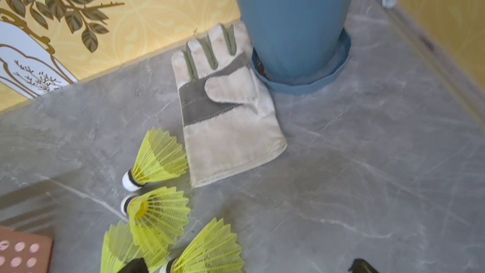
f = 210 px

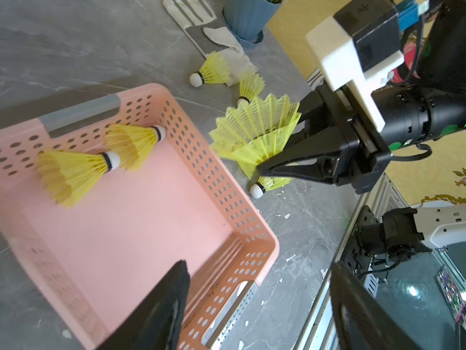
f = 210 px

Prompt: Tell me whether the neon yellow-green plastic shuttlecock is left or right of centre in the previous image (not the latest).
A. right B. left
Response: B

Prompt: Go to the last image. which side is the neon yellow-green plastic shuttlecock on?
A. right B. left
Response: B

